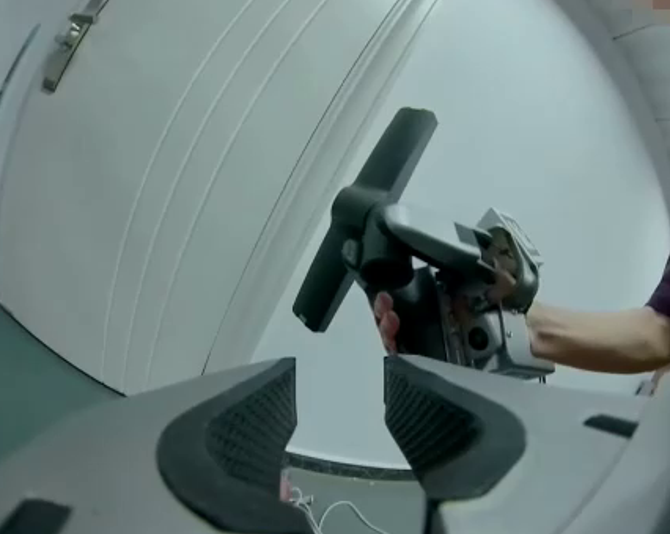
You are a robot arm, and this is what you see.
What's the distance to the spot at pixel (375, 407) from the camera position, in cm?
72.2cm
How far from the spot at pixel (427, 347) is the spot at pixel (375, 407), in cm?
66.3cm
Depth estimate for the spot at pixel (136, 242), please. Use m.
0.481m
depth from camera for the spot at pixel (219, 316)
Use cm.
56.3cm
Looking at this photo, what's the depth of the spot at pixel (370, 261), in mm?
167mm
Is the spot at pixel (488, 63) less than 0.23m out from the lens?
no
